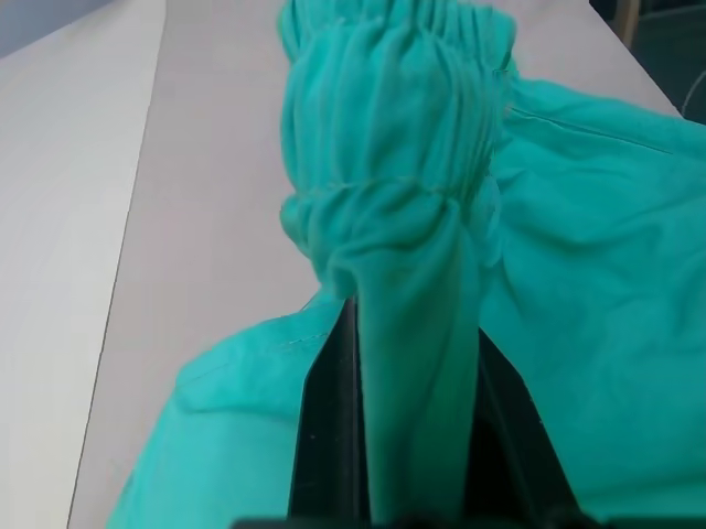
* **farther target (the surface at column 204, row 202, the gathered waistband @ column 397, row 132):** surface at column 204, row 202
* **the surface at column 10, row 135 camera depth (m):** 0.52
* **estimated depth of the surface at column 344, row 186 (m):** 0.07
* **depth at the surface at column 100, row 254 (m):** 0.34
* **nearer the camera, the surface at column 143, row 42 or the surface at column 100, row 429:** surface at column 100, row 429
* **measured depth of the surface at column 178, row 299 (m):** 0.29
